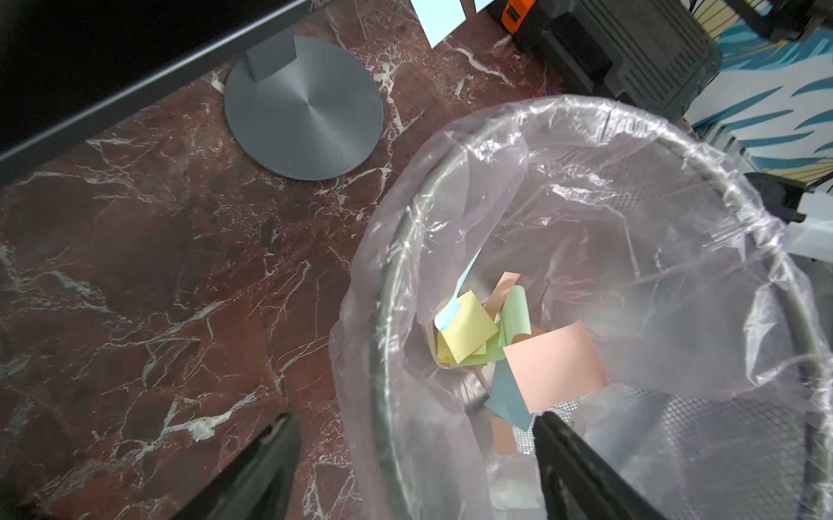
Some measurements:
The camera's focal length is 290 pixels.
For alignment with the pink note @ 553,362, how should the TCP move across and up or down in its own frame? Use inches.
right 4.8; down 4.2
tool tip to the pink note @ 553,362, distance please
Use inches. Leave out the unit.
8.2
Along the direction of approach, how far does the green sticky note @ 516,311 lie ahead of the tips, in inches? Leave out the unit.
6.9
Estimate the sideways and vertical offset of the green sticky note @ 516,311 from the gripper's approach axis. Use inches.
right 4.0; down 3.4
